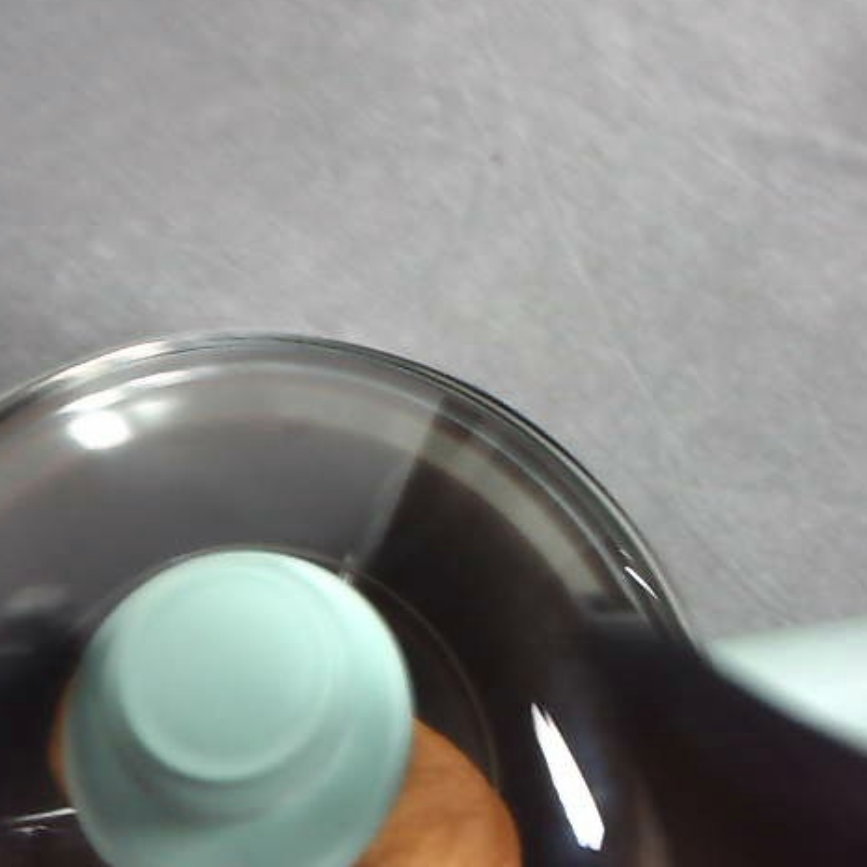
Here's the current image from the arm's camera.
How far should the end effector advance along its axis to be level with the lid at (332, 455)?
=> Approx. 5.3cm.
